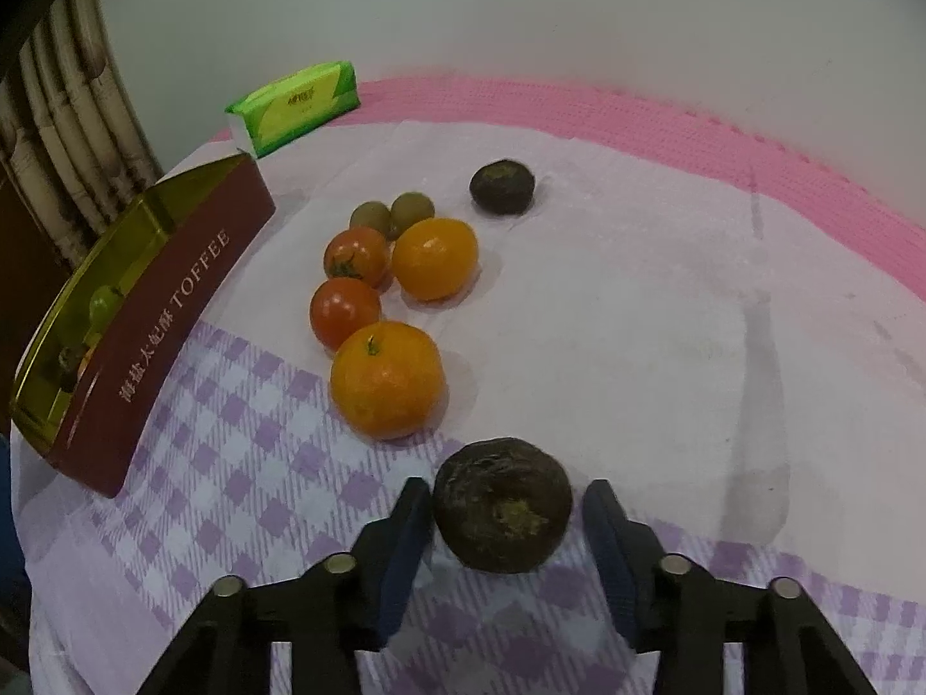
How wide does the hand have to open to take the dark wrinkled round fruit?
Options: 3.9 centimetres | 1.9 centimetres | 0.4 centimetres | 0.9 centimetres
3.9 centimetres
